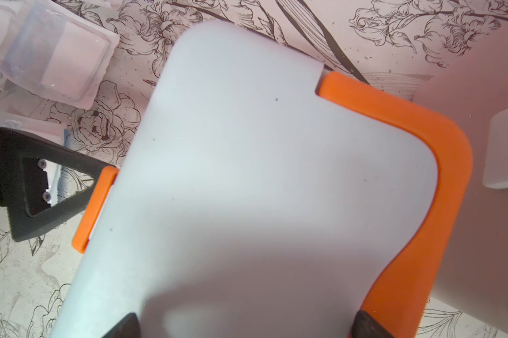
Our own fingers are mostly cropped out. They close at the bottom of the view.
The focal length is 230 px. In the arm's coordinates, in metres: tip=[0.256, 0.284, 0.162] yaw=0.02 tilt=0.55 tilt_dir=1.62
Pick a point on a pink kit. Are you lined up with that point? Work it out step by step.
Pink kit: at (504, 209)
Where the gripper would land: (245, 327)
Offset right in the image ≈ 0.157 m
Offset up in the image ≈ 0.048 m
Image right, in the arm's axes = (cos(yaw), sin(yaw)) = (cos(0.02), sin(0.02)) = (1.000, 0.020)
Image up, in the arm's axes = (-sin(yaw), cos(yaw)) = (-0.020, 1.000)
Move = offset right × image right + offset up × image up = 0.157 × (1.000, 0.020) + 0.048 × (-0.020, 1.000) = (0.156, 0.051) m
New position = tip + move = (0.256, 0.284) + (0.156, 0.051) = (0.412, 0.335) m
Distance to move = √(0.156² + 0.051²) = 0.164 m
Lined up (within 0.02 m)? 0.164 ≥ 0.02, so no
